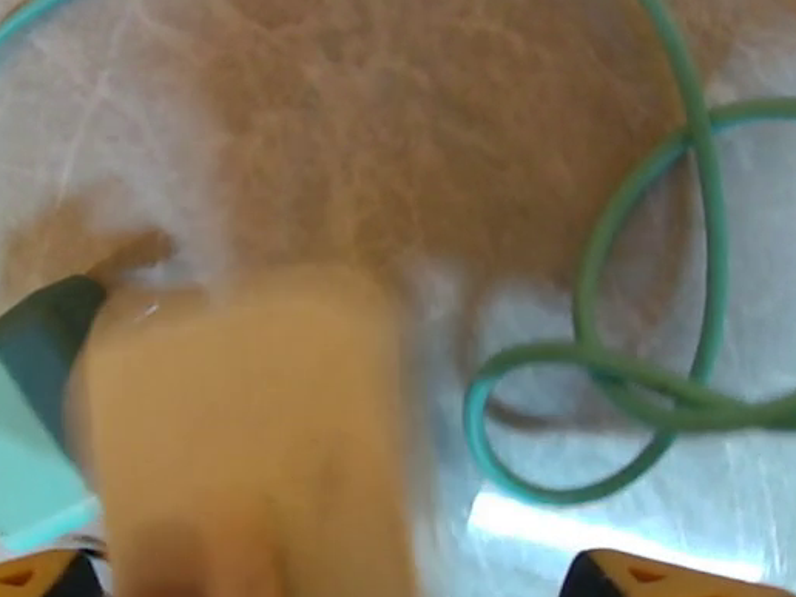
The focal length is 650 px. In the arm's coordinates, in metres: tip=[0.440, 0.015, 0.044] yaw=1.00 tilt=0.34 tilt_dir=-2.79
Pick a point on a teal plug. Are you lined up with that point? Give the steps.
Teal plug: at (0, 426)
Going straight down, the gripper lands at: (377, 464)
Offset right in the image ≈ -0.065 m
Offset up in the image ≈ 0.012 m
Image right, in the arm's axes = (cos(yaw), sin(yaw)) = (cos(1.00), sin(1.00)) = (0.540, 0.841)
Image up, in the arm's axes = (-sin(yaw), cos(yaw)) = (-0.841, 0.540)
Move = offset right × image right + offset up × image up = -0.065 × (0.540, 0.841) + 0.012 × (-0.841, 0.540) = (-0.045, -0.048) m
Target = tip + move = (0.440, 0.015) + (-0.045, -0.048) = (0.395, -0.033) m
Distance to move = √((-0.045)² + (-0.048)²) = 0.066 m
Lined up (within 0.02 m)? 0.066 ≥ 0.02, so no
